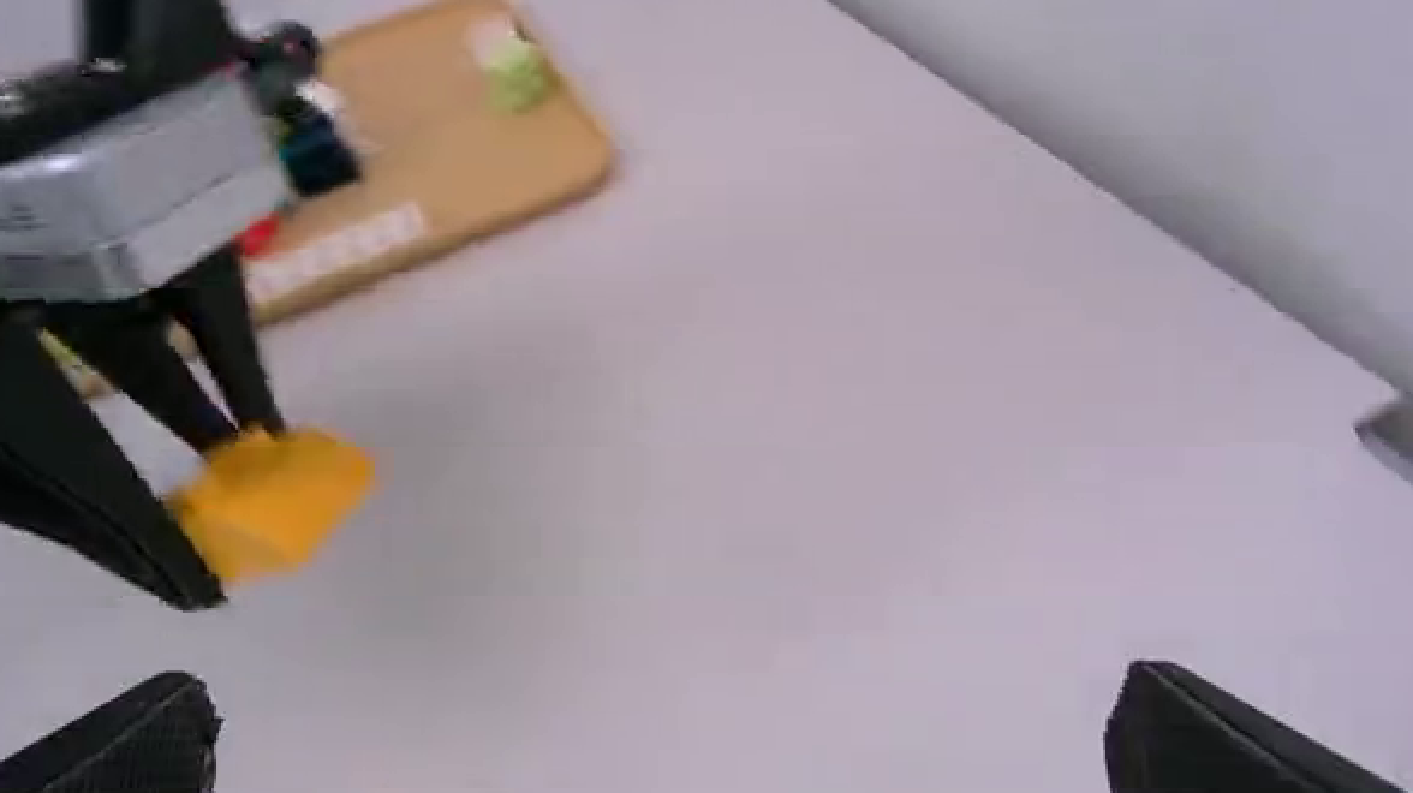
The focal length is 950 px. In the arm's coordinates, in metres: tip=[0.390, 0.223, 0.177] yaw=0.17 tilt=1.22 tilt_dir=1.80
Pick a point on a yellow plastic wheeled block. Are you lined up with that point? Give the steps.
Yellow plastic wheeled block: at (265, 503)
Spot straight below the gripper: below the picture
Offset right in the picture ≈ -0.101 m
Offset up in the picture ≈ 0.084 m
Picture right, in the arm's axes = (cos(yaw), sin(yaw)) = (cos(0.17), sin(0.17)) = (0.986, 0.169)
Picture up, in the arm's axes = (-sin(yaw), cos(yaw)) = (-0.169, 0.986)
Move = offset right × picture right + offset up × picture up = -0.101 × (0.986, 0.169) + 0.084 × (-0.169, 0.986) = (-0.114, 0.066) m
New position = tip + move = (0.390, 0.223) + (-0.114, 0.066) = (0.276, 0.289) m
Distance to move = √((-0.114)² + 0.066²) = 0.132 m
Lined up (within 0.02 m)? 0.132 ≥ 0.02, so no
